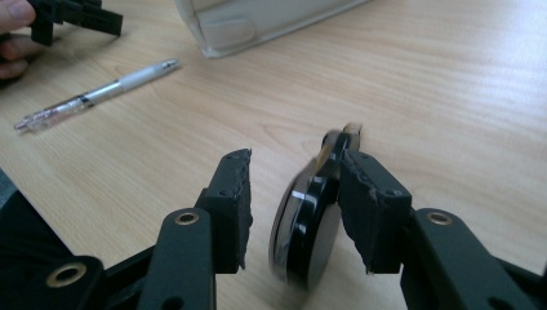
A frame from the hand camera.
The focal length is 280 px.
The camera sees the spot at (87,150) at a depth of 0.210 metres.
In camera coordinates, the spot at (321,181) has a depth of 0.093 metres.
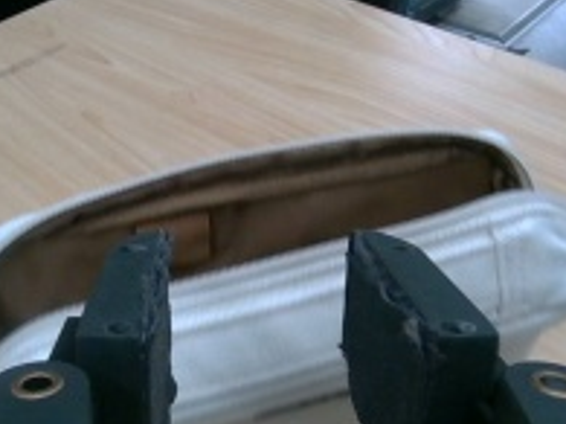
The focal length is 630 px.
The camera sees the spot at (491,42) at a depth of 1.789 metres.
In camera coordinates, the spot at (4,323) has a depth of 0.205 metres.
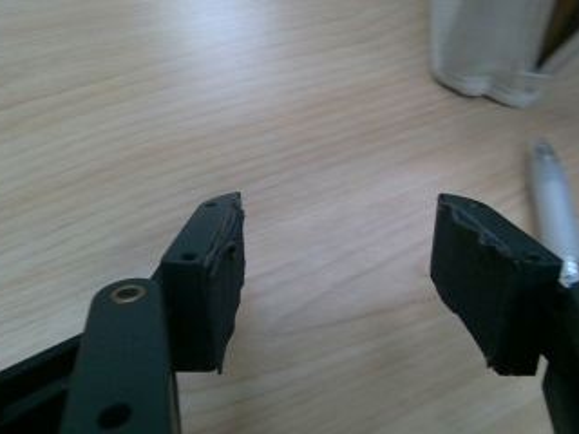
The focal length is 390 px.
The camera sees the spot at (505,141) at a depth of 0.157 metres.
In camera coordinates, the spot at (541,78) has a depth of 0.151 metres.
